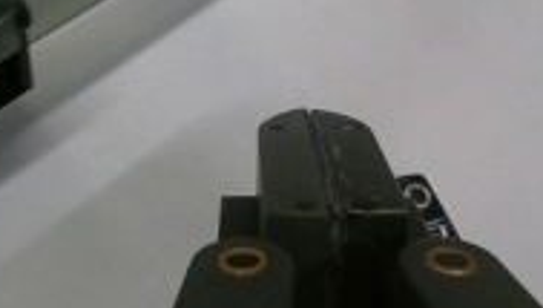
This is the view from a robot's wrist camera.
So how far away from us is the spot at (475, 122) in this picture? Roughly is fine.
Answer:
14 cm
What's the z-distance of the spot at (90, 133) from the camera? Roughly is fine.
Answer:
11 cm
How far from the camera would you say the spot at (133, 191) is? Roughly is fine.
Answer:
11 cm
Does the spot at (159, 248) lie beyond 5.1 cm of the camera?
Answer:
yes
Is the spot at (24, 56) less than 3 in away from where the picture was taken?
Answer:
no
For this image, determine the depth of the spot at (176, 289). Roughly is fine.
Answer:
11 cm
